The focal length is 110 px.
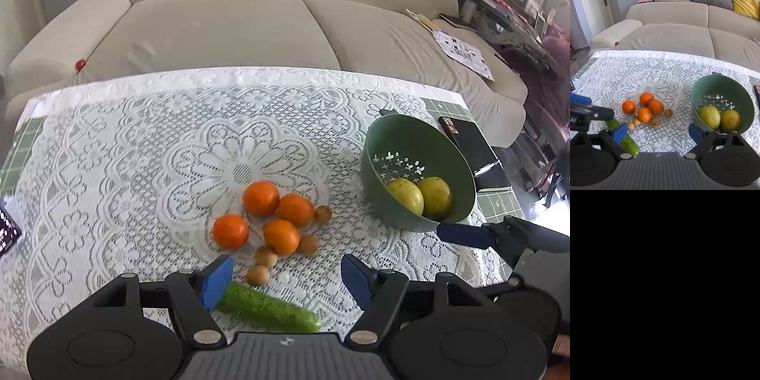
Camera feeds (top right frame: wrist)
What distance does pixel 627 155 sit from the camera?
55mm

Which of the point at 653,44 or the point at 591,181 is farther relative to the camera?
the point at 653,44

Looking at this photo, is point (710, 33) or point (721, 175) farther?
point (710, 33)

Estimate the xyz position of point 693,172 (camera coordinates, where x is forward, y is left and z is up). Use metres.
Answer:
(0.041, -0.014, -0.036)

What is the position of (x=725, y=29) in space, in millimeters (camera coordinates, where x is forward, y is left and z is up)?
(896, -667, 708)

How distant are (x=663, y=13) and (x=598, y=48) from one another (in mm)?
785

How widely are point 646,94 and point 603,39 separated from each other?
76.7 cm

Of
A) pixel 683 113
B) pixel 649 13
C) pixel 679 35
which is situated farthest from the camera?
pixel 649 13

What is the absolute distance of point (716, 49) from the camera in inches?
25.06

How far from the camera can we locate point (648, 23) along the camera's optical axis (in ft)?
3.577

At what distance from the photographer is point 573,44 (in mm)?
1803

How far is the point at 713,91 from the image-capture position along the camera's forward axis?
354 mm

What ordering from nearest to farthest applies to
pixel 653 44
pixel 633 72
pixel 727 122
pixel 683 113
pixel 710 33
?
1. pixel 727 122
2. pixel 683 113
3. pixel 633 72
4. pixel 653 44
5. pixel 710 33

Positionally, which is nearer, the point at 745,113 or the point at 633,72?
the point at 745,113

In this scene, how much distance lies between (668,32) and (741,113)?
78.0 cm

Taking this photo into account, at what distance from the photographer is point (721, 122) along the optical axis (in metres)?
0.275

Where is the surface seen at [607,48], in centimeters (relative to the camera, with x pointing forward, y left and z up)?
(75.4, 46.0, 38.6)

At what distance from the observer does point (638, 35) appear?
787 mm

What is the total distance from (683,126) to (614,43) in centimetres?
84.6

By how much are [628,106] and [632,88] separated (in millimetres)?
111

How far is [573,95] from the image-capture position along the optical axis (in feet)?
0.456

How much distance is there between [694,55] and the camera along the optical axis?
1.802ft

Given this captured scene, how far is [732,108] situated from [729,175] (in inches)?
13.94
